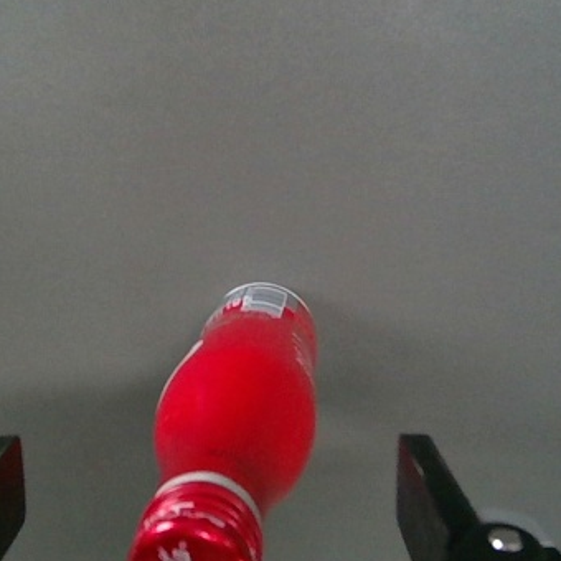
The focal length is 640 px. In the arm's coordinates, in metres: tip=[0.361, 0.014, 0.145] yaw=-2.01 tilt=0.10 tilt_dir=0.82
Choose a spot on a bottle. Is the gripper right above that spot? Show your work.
Bottle: pixel (238, 408)
Going straight down, the gripper lands at: (204, 446)
Error right in the picture: about 0.006 m
Error up in the picture: about -0.001 m
Picture right, in the arm's axes = (cos(yaw), sin(yaw)) = (cos(-2.01), sin(-2.01)) = (-0.425, -0.905)
Picture up, in the arm's axes = (-sin(yaw), cos(yaw)) = (0.905, -0.425)
Move = error right * picture right + error up * picture up = 0.006 * (-0.425, -0.905) + (-0.001) * (0.905, -0.425) = (-0.003, -0.005) m
New position = tip + move = (0.361, 0.014) + (-0.003, -0.005) = (0.358, 0.009) m
Length of the move = sqrt((-0.003)^2 + (-0.005)^2) = 0.006 m
Lined up (within 0.02 m)? 0.006 < 0.02, so yes
